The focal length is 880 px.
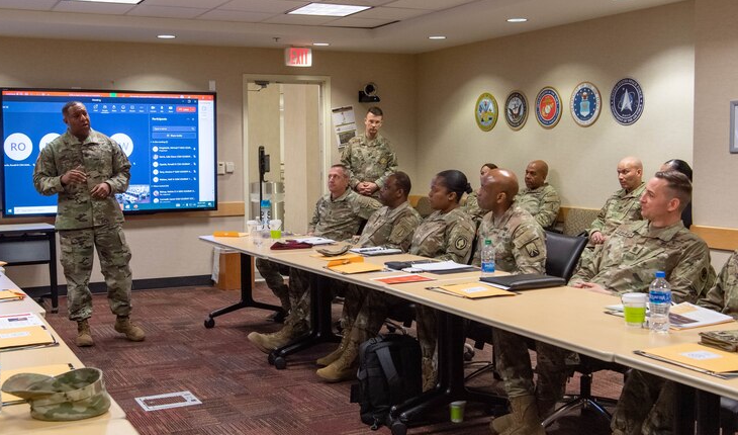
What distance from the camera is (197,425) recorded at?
14.6 feet

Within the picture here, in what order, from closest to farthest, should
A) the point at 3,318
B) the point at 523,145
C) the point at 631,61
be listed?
the point at 3,318, the point at 631,61, the point at 523,145

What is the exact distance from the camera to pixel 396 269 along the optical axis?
182 inches

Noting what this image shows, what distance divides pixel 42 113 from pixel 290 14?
2.53 metres

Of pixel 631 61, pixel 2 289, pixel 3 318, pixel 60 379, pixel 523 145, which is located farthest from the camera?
pixel 523 145

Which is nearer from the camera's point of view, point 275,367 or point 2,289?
point 2,289

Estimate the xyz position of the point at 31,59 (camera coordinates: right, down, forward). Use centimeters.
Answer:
(-315, -148, 834)

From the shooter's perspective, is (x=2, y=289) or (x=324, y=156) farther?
(x=324, y=156)

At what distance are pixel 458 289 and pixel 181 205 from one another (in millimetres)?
5542

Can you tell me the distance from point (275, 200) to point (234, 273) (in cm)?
103

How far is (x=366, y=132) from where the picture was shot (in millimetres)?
8309

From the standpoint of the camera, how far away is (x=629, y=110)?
7126 millimetres

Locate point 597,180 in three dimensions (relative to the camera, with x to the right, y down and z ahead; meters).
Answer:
(1.95, -0.31, 7.50)

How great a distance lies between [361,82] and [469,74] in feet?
4.35

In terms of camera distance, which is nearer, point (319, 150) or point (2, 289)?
point (2, 289)

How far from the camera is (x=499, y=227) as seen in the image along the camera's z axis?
15.2 feet

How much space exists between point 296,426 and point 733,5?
12.1ft

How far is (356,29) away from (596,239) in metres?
3.43

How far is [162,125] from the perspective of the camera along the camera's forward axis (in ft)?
28.7

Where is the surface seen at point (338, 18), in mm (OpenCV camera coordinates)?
(-277, -1787, 7985)

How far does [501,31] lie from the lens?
8.15 metres

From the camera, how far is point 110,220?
6276 mm

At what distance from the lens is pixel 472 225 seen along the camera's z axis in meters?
5.16
